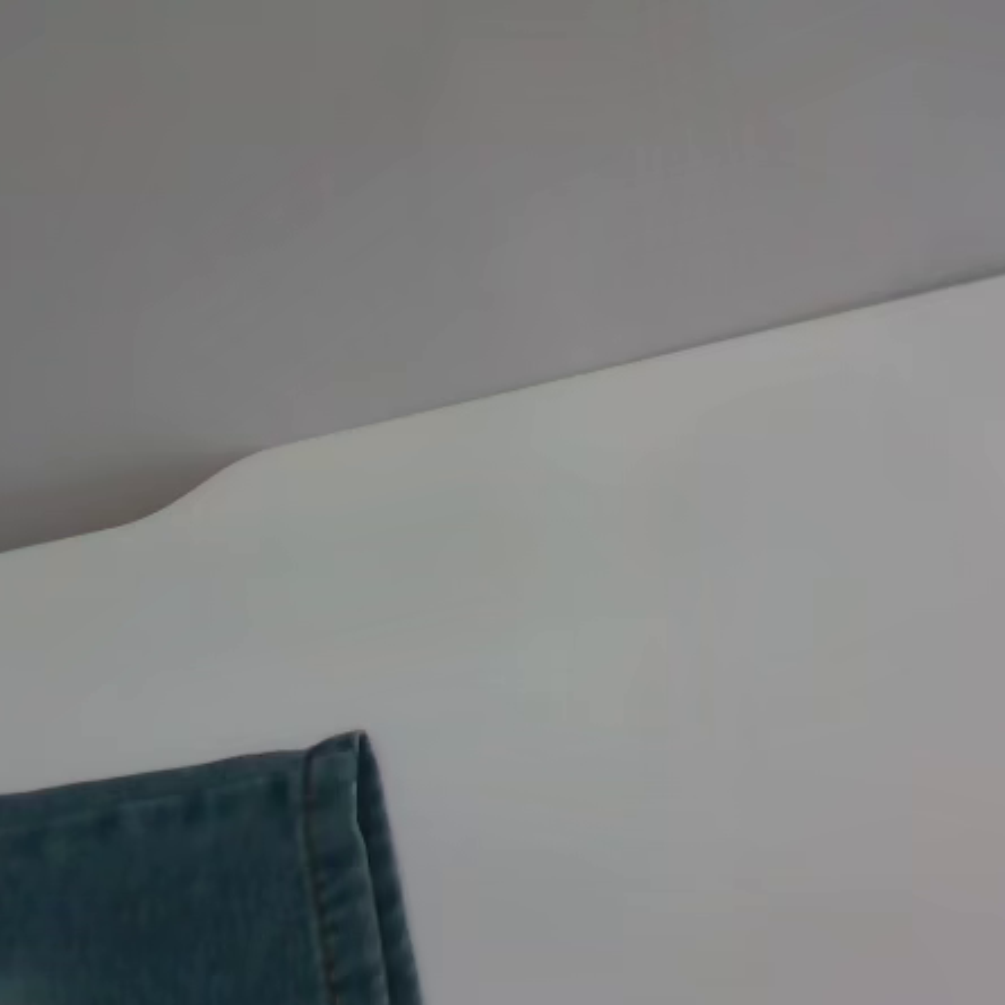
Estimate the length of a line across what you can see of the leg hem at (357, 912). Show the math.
Real span ≈ 2.5 cm
Opposite edges: (316, 918), (404, 906)
Apparent span = √((404 - 316)² + (918 - 906)²) = 89 px
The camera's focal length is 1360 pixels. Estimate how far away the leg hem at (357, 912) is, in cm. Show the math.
Distance = focal length · real span / apparent span = 1360 · 2.5 / 89 = 38.2 cm
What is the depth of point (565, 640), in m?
0.417
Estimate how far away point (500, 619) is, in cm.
43.1
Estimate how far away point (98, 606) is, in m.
0.497
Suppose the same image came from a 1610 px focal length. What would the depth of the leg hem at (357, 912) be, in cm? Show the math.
Distance = focal length · real span / apparent span = 1610 · 2.5 / 89 = 45.2 cm
